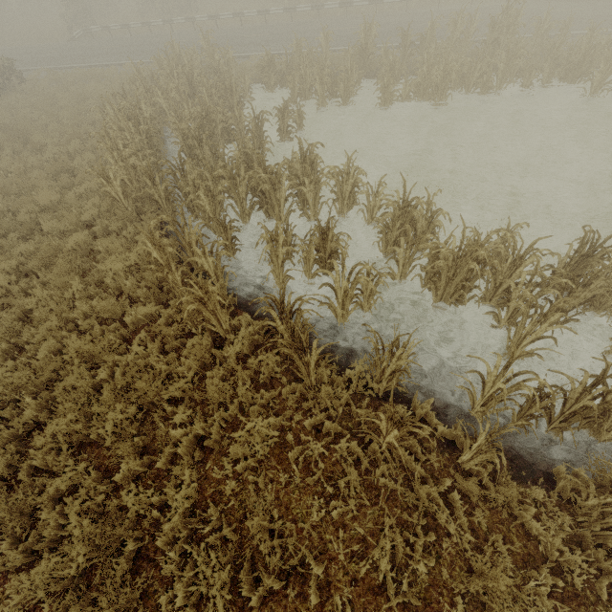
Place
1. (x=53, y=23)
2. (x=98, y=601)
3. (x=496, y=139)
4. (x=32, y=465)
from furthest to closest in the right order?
(x=53, y=23) → (x=496, y=139) → (x=32, y=465) → (x=98, y=601)

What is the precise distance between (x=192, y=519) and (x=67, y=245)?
7254 mm

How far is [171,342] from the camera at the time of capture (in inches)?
227

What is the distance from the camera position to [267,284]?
710 cm

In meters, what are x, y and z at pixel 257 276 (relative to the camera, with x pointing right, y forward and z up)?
(-1.16, 7.36, 0.70)

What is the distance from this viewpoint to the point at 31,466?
16.3 feet

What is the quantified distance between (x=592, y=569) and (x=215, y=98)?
1529 centimetres

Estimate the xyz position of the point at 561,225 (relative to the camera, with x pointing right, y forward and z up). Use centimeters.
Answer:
(666, 797, 211)

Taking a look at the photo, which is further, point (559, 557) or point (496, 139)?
point (496, 139)

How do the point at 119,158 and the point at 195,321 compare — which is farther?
the point at 119,158

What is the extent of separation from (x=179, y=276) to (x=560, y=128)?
1386 centimetres

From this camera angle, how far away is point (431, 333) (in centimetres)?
605

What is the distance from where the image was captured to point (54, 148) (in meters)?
11.7

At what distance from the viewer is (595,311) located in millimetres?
5488

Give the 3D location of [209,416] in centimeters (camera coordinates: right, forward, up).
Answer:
(-164, 521, -188)

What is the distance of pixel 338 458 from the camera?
175 inches

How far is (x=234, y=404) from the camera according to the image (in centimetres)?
503

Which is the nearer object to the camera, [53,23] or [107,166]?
[107,166]

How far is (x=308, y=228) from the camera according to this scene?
8547 mm

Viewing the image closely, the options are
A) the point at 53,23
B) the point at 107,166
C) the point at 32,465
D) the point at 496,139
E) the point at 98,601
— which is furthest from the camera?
the point at 53,23

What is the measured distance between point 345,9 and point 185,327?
28.4 m

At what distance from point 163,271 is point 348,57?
14432 millimetres
